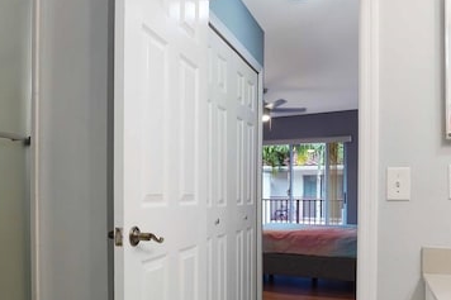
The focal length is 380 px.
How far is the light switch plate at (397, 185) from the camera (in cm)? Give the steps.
Opposite edges: (398, 166), (398, 201)
True span ≈ 13.6 cm
Span in the image = 201 − 166 = 35 px
Depth = focal length × true span ÷ span in the image = 380 × 13.6 ÷ 35 = 147.7 cm
